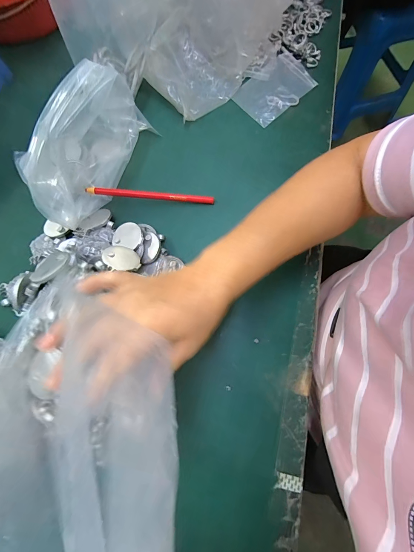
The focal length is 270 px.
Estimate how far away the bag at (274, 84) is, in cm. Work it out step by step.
Opposite edges: (246, 114), (300, 62)
Actual span ≈ 11.7 cm
Span in pixels = √((300 - 246)² + (114 - 62)²) = 75 px
Depth = focal length × actual span / span in pixels = 270 × 11.7 / 75 = 42.1 cm
